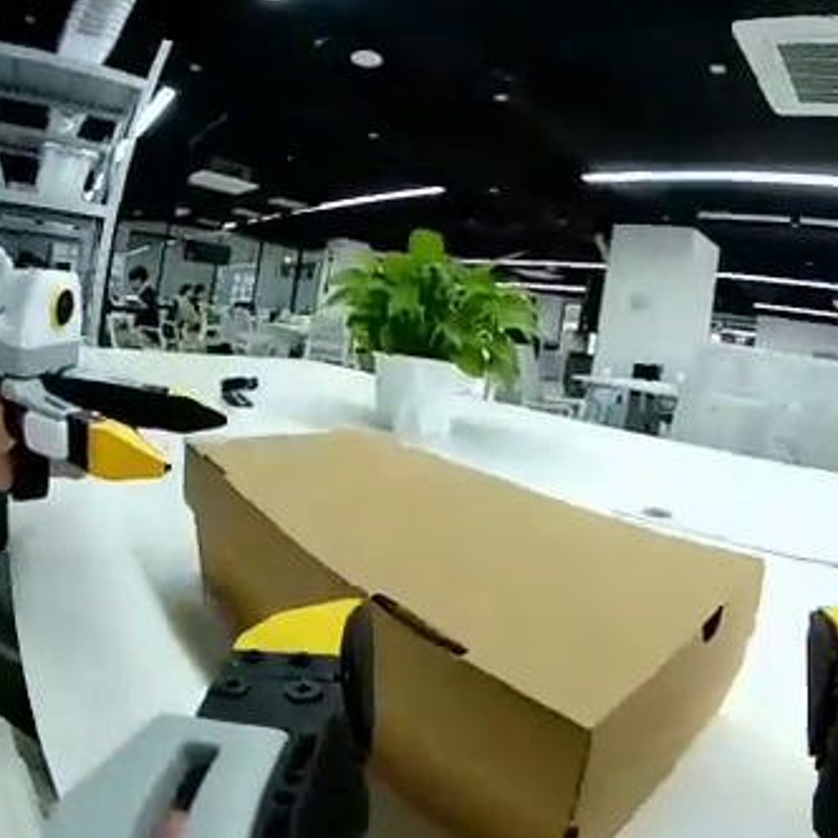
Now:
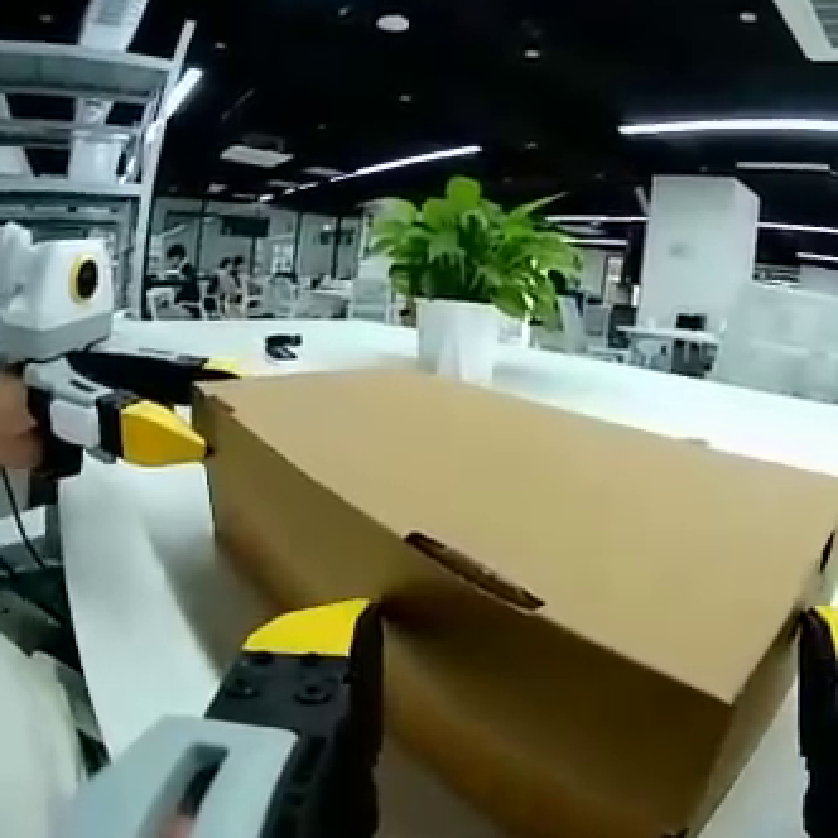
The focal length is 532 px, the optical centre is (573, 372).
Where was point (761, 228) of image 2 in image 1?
[719, 278]
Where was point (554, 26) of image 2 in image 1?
[525, 72]
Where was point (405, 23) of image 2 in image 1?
[377, 60]
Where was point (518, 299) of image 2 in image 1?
[477, 356]
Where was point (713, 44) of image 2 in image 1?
[681, 95]
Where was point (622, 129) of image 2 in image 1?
[586, 178]
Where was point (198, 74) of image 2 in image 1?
[171, 95]
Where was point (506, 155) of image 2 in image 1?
[469, 197]
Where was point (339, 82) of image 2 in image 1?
[309, 114]
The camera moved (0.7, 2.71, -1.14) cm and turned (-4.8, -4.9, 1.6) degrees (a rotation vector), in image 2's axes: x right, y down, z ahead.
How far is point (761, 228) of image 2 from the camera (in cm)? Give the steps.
Same point in image 1: (719, 278)
Lens distortion: too large to triangulate
Depth ~ 559.1 cm
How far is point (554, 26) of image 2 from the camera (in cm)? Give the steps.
Same point in image 1: (525, 72)
Lens distortion: too large to triangulate
Depth ~ 283.7 cm
